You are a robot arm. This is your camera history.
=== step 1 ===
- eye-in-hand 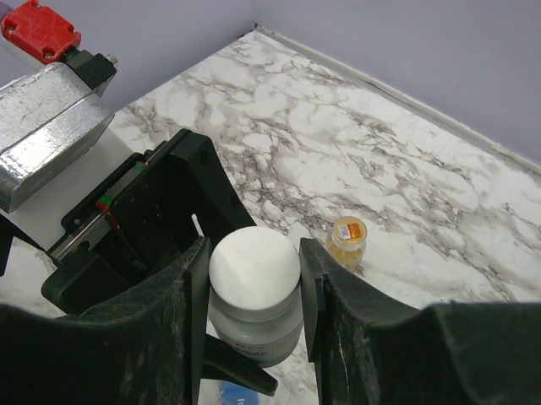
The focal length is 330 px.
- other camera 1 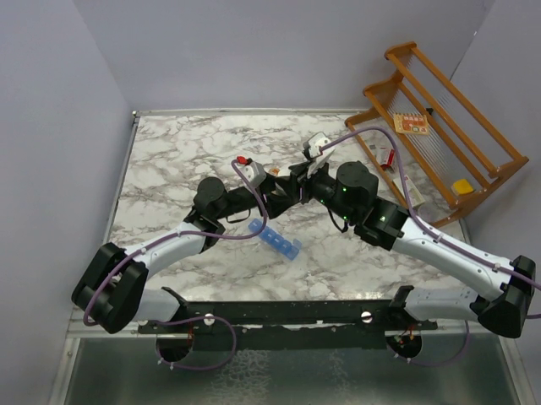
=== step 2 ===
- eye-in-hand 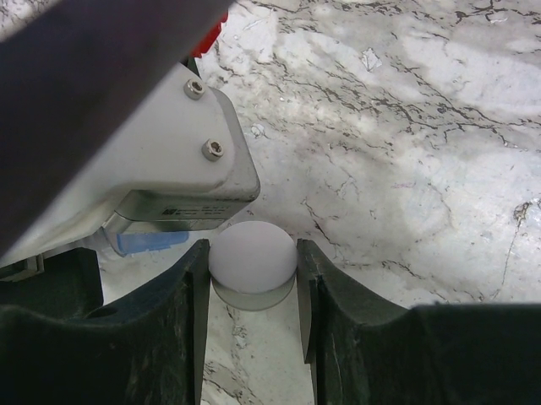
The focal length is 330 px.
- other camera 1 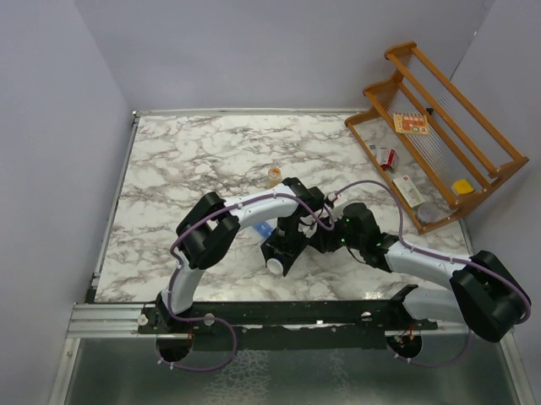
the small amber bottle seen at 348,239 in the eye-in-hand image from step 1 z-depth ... 38.1 cm
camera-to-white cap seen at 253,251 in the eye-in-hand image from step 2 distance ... 14.0 cm
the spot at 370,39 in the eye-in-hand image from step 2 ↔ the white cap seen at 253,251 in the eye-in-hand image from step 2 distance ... 12.1 cm
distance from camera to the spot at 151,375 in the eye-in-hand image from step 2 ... 6.2 cm
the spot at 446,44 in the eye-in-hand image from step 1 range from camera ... 54.4 cm
